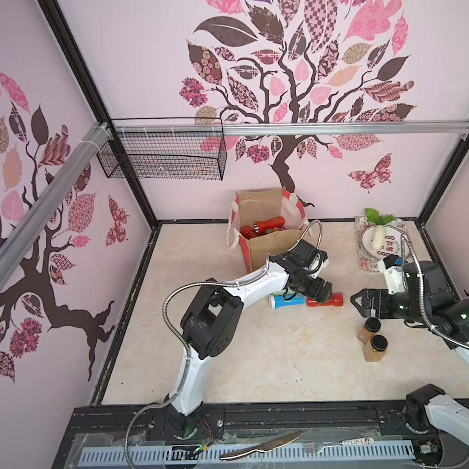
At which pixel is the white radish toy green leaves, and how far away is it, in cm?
(380, 221), 119.1 cm
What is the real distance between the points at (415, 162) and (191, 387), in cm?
107.2
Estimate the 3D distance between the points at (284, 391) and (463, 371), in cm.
53.8
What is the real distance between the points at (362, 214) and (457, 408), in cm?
80.8
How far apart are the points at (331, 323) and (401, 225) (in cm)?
56.6
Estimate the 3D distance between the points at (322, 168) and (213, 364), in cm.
80.1
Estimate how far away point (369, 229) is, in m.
1.172
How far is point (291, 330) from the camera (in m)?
0.922
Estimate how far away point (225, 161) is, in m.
0.971
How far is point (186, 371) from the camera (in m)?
0.578
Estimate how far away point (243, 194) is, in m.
0.998
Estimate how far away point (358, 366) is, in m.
0.856
